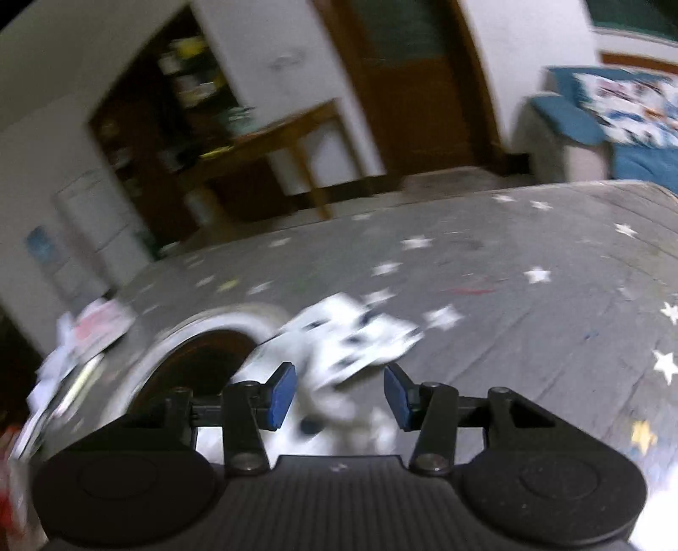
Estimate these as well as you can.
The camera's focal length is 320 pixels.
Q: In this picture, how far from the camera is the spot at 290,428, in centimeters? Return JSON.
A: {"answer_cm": 22}
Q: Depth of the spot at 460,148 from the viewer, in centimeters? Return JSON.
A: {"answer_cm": 193}
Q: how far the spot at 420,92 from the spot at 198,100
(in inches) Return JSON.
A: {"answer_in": 73}
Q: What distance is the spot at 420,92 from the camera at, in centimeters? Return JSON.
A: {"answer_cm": 176}
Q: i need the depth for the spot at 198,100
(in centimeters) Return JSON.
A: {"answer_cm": 216}
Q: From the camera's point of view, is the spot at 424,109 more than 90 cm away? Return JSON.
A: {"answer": true}
